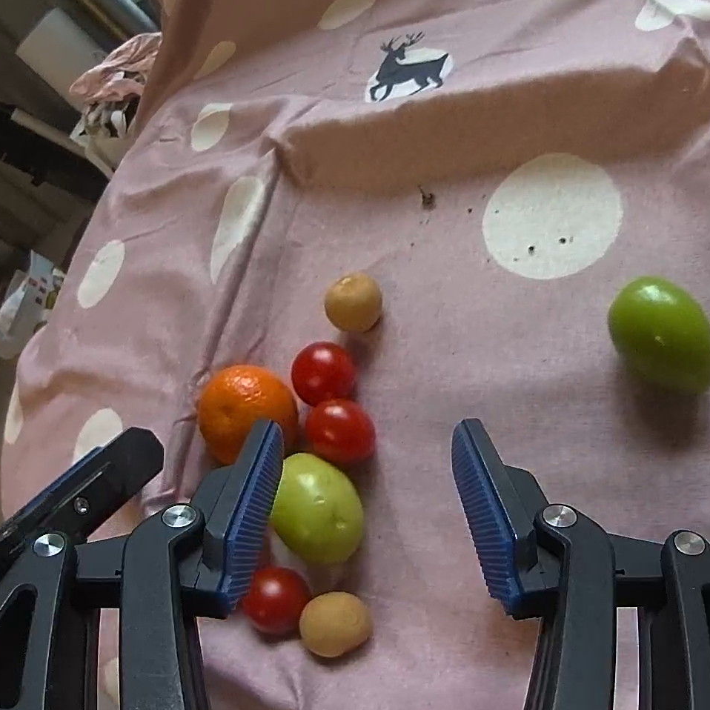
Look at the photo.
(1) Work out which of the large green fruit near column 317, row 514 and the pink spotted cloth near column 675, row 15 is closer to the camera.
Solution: the large green fruit
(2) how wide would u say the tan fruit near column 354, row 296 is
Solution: 2.6 centimeters
